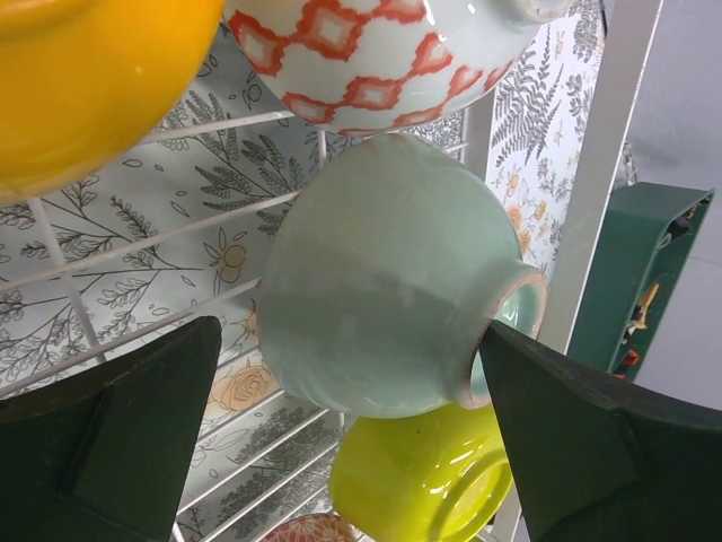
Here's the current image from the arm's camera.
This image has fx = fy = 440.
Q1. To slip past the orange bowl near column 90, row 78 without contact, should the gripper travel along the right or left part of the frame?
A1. Right.

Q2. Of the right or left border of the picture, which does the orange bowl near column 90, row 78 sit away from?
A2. Right.

